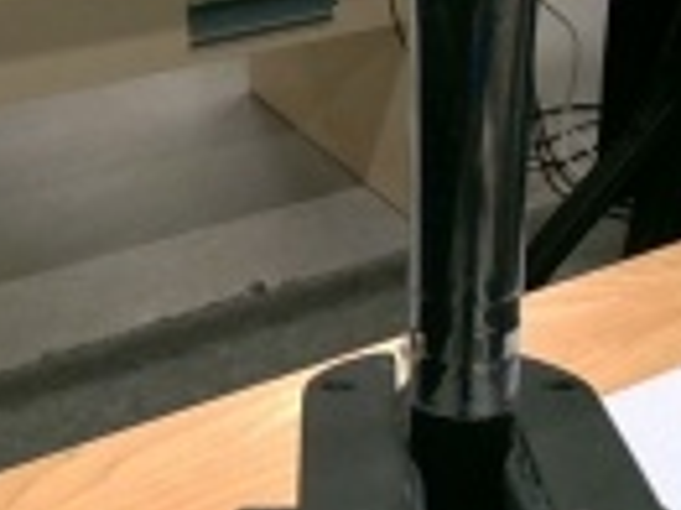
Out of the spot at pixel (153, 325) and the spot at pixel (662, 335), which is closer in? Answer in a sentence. The nearer one is the spot at pixel (662, 335).
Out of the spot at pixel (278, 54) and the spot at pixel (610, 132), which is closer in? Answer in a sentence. The nearer one is the spot at pixel (610, 132).
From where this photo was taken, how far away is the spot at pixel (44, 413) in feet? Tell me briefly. About 4.6ft from the camera.
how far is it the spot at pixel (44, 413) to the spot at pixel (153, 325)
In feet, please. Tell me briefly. Roughly 0.7ft in a straight line.
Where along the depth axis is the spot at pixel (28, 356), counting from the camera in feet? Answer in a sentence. The depth is 4.9ft.
